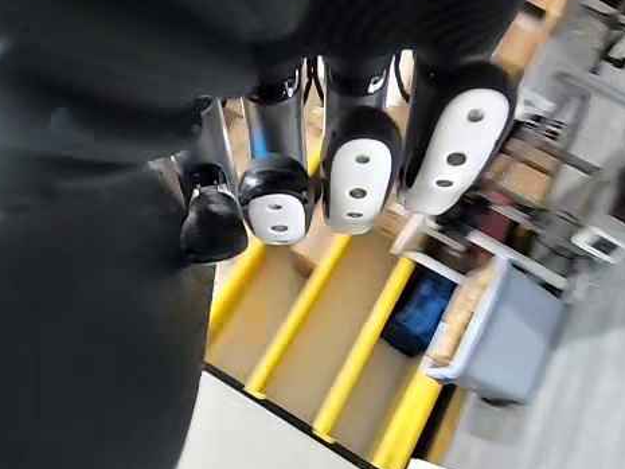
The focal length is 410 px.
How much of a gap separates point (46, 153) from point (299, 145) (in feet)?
0.258

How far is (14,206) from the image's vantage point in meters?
0.066

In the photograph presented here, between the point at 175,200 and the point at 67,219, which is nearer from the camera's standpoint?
the point at 67,219

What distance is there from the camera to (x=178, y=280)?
96 mm

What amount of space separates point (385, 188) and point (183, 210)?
0.053 meters

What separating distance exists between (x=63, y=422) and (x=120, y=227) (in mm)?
36

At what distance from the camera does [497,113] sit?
0.270ft

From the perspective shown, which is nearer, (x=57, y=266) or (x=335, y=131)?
(x=57, y=266)

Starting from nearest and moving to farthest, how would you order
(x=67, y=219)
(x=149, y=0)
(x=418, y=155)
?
1. (x=149, y=0)
2. (x=67, y=219)
3. (x=418, y=155)

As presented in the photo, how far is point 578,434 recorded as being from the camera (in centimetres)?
103.2

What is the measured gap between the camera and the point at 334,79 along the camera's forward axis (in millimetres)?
96

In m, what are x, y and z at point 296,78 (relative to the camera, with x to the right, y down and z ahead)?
(-0.004, -0.038, 0.102)

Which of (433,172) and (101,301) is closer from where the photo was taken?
(101,301)

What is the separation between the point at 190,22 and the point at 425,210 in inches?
3.23

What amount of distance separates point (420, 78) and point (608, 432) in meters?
1.227

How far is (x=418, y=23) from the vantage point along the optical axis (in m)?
0.066

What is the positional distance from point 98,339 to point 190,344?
0.080ft

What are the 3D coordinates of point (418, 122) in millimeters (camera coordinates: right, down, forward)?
(23, -24, 90)

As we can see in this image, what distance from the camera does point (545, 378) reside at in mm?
1286

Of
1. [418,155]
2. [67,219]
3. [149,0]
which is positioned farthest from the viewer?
[418,155]

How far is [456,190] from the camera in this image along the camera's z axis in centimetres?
10.6

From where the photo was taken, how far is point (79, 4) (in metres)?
0.043

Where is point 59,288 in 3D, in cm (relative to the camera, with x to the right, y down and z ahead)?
(-4.5, 1.0, 7.3)
